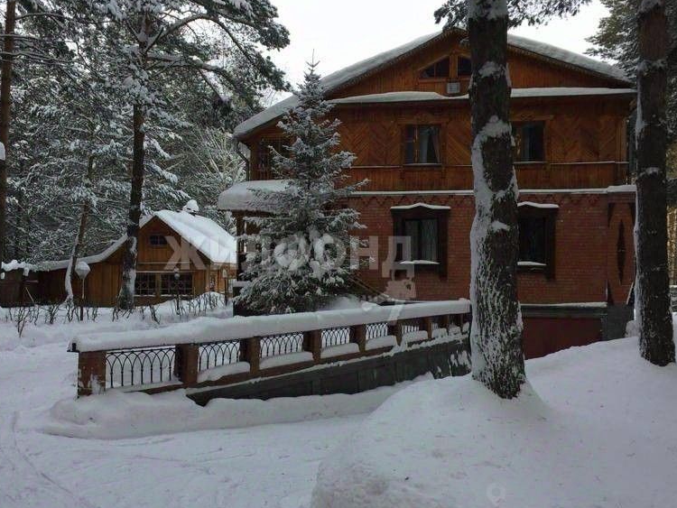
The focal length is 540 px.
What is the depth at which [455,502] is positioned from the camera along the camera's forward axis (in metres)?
3.54

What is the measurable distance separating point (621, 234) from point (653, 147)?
425 inches

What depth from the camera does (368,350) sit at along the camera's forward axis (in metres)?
10.4

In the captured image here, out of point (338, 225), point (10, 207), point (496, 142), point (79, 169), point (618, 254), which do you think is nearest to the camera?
point (496, 142)

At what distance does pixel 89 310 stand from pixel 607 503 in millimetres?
17114

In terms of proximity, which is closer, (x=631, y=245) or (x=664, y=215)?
(x=664, y=215)

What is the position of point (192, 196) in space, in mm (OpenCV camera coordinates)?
(-9780, -3844, 35414)

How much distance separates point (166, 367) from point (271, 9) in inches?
535

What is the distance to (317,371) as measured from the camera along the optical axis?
9066 millimetres

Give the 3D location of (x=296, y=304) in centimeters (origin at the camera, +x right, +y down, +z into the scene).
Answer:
(-106, 125, 1317)

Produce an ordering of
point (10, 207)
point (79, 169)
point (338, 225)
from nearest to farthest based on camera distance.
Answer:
point (338, 225)
point (79, 169)
point (10, 207)

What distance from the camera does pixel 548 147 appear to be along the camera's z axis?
1834cm

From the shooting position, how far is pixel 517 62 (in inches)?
750

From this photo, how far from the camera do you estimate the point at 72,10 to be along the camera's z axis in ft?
45.9

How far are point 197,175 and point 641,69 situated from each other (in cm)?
3102

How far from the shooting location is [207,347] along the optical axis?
7623mm

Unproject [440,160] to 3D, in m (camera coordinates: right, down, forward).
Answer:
(3.39, -3.13, 18.68)

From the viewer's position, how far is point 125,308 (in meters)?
17.2

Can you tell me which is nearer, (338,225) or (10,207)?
(338,225)

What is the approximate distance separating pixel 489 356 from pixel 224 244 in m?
26.5

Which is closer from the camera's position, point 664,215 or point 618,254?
point 664,215

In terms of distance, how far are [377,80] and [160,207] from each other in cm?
1499

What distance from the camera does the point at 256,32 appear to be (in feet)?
59.2
